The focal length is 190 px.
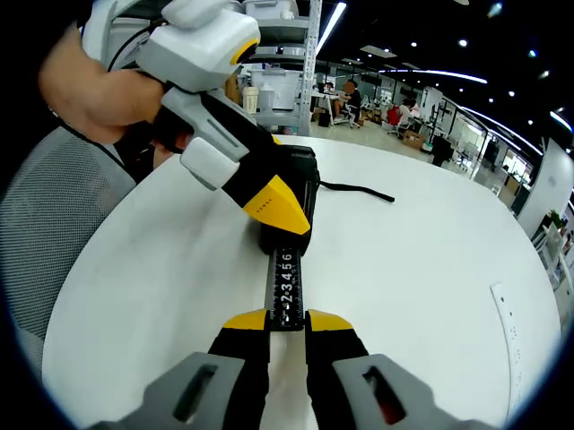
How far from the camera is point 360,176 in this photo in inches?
12.47

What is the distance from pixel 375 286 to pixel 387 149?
3673 mm

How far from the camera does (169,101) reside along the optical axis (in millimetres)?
91

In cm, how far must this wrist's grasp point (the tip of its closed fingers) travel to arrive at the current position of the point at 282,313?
1.4

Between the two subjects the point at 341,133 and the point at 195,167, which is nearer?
the point at 195,167

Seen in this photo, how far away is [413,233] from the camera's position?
0.21 meters

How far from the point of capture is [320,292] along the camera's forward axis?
148 millimetres

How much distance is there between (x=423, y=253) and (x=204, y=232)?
25.3 centimetres

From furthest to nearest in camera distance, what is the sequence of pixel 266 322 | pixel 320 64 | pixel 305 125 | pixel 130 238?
1. pixel 320 64
2. pixel 305 125
3. pixel 130 238
4. pixel 266 322

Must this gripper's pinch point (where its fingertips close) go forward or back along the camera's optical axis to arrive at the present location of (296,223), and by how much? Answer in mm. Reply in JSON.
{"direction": "forward", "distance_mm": 29}

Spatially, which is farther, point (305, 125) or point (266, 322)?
point (305, 125)

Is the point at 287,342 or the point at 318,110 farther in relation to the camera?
the point at 318,110

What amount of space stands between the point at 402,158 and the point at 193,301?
1.840 feet

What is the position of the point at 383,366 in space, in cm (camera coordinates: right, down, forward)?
(3.3, 5.1, 4.6)

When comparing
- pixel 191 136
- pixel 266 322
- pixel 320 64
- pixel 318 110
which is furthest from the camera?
pixel 320 64

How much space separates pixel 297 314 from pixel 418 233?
199 millimetres

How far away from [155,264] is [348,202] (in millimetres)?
242

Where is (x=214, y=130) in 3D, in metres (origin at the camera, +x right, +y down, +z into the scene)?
(-0.052, -0.063, 0.113)

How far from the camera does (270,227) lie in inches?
6.57

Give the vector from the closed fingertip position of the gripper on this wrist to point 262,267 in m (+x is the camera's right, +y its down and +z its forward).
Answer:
(-0.028, -0.021, 0.037)

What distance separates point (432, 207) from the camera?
0.875ft

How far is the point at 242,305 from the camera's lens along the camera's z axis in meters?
0.13

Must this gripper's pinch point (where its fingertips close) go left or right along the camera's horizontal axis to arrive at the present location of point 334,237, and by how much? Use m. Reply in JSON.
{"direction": "right", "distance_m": 0.043}

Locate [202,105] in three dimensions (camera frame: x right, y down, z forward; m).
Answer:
(-0.066, -0.087, 0.112)

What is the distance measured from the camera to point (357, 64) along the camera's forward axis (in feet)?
13.40

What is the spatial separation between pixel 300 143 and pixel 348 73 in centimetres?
600.0

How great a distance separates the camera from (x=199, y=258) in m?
0.16
